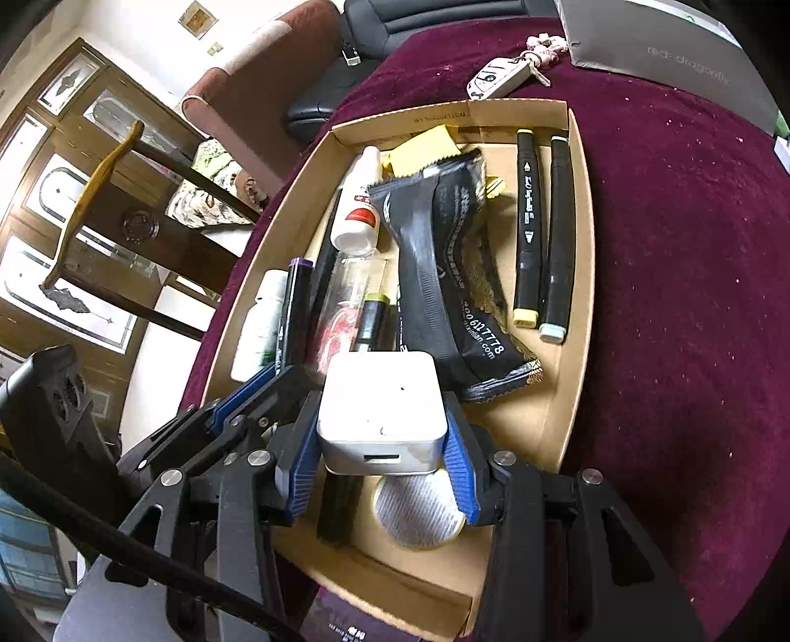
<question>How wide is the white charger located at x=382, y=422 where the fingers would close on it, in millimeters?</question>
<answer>Approximately 43 millimeters.</answer>
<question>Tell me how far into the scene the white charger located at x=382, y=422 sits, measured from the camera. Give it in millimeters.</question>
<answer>Close to 97 millimeters.</answer>
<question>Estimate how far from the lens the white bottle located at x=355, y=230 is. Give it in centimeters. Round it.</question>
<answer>18 centimeters or so.</answer>
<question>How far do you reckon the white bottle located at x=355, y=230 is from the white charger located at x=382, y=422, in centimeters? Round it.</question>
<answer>Estimated: 12 centimeters.</answer>
